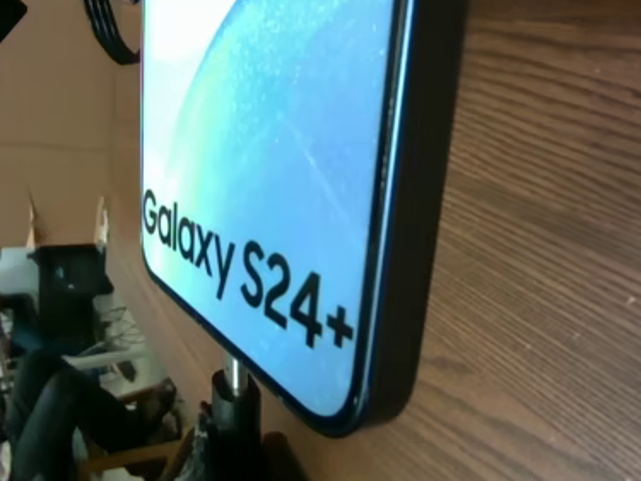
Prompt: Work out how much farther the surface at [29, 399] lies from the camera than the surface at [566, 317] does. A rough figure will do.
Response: 147 cm

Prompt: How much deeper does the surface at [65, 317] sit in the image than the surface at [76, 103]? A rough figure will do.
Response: 244 cm

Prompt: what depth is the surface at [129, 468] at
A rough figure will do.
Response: 172 cm

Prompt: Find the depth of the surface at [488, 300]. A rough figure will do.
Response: 28 cm

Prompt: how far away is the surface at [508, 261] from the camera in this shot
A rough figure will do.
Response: 27 cm

